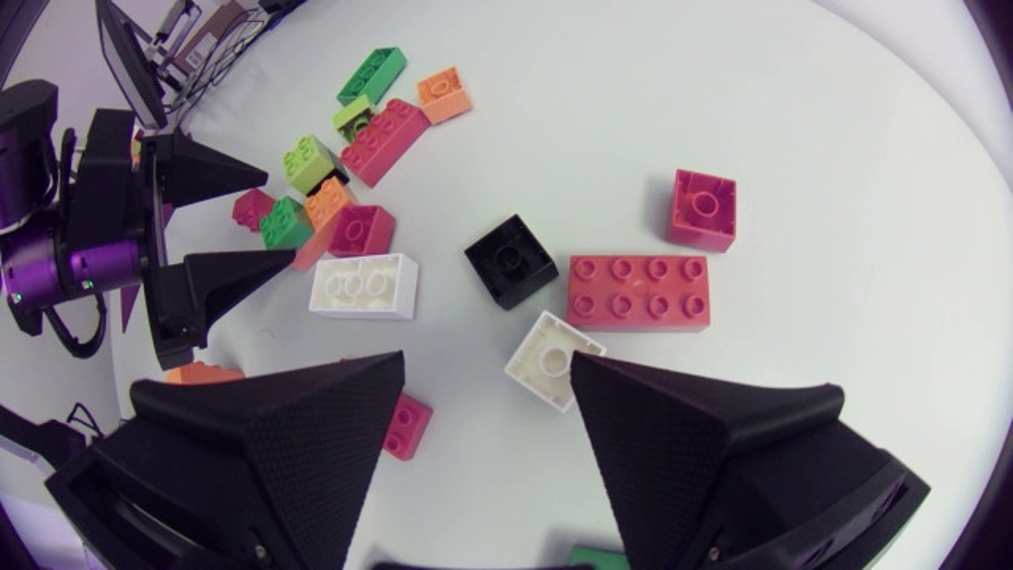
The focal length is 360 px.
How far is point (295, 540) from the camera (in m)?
0.05
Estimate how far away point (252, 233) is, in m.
0.28
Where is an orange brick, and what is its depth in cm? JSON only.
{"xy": [445, 102], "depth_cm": 22.1}
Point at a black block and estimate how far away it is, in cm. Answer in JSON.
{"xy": [512, 262], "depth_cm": 17.1}
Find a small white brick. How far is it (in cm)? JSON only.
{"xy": [364, 285], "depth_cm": 18.7}
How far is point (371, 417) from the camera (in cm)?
9.0
